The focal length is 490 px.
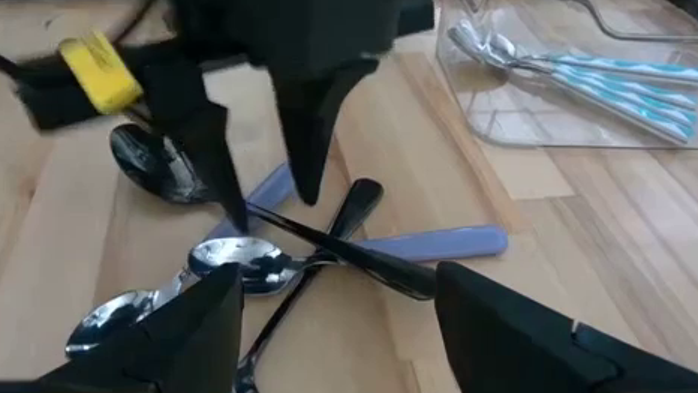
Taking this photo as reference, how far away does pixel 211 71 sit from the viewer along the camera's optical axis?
0.624 ft

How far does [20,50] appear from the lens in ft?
1.220

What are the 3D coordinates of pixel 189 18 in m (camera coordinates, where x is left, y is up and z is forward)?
(0.059, 0.065, 0.172)

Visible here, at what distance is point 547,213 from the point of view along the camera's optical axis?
29.6 cm

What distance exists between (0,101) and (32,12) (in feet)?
0.481

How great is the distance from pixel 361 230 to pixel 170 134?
0.126m

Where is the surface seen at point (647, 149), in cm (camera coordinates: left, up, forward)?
(-20.3, 3.2, 35.2)

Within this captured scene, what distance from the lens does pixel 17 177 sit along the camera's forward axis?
0.271 metres

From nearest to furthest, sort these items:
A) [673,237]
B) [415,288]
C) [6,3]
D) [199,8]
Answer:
[199,8] < [415,288] < [673,237] < [6,3]

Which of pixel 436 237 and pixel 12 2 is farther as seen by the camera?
pixel 12 2

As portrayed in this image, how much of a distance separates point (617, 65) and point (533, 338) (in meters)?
0.404

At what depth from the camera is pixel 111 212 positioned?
26.0cm

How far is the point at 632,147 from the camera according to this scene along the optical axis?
1.149 feet

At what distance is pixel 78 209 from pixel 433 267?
199mm

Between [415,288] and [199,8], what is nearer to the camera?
[199,8]

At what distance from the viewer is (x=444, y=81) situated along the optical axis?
1.288ft

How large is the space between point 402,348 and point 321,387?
42 mm

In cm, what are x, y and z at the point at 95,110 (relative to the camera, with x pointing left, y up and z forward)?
(8.7, 3.0, 15.8)

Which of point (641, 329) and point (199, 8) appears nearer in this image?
point (199, 8)

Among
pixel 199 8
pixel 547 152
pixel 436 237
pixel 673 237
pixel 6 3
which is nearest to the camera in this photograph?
pixel 199 8

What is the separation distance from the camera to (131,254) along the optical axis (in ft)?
0.794

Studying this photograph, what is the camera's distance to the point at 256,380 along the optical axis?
204 mm
